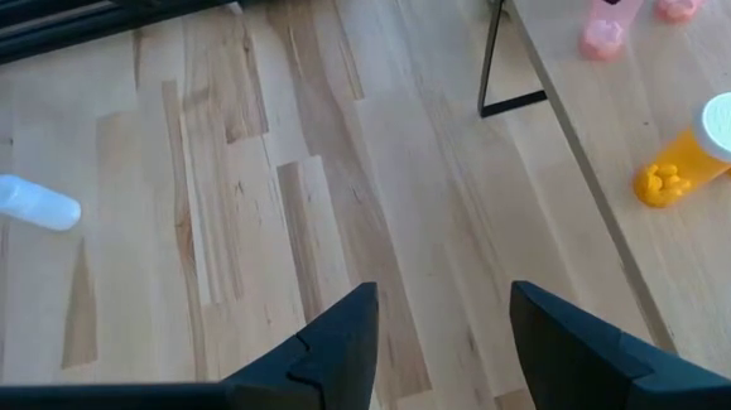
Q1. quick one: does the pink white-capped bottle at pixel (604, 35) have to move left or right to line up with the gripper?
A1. left

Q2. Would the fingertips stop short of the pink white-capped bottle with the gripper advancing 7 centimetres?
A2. yes

